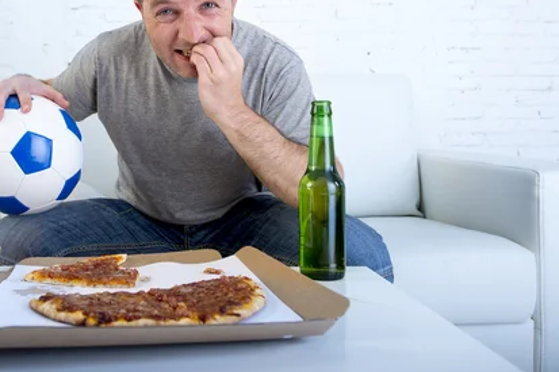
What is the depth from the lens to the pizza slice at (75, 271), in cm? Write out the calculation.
Edge pixels: (25, 275), (139, 274)
Physical size parallel to the image plane ≈ 18.0 cm
Apparent size = sqrt((139 - 25)^2 + (275 - 274)^2) = 114 px
Focal length ≈ 720 px
Depth = focal length * physical size / apparent size = 720 * 18.0 / 114 = 113.7 cm
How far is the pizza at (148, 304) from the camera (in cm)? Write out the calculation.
Edge pixels: (29, 305), (264, 298)
Physical size parallel to the image plane ≈ 29.5 cm
Apparent size = sqrt((264 - 29)^2 + (305 - 298)^2) = 235 px
Depth = focal length * physical size / apparent size = 720 * 29.5 / 235 = 90.4 cm
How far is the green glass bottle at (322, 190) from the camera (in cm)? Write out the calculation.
Edge pixels: (322, 99), (321, 280)
Physical size parallel to the image plane ≈ 29.8 cm
Apparent size = sqrt((322 - 321)^2 + (280 - 99)^2) = 181 px
Depth = focal length * physical size / apparent size = 720 * 29.8 / 181 = 118.5 cm
